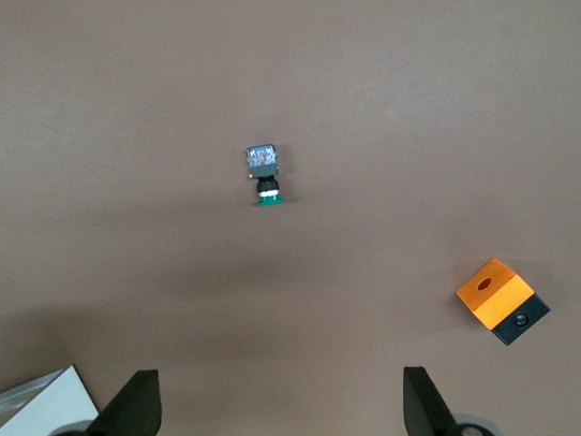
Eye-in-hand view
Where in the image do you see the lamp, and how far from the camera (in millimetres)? I can't see the lamp here.
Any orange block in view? yes
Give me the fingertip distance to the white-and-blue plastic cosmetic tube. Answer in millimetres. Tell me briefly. I don't see the white-and-blue plastic cosmetic tube anywhere in the frame.
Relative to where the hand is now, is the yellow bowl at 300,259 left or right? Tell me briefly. This image doesn't seem to have a yellow bowl in it.
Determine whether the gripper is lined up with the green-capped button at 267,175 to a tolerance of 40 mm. no
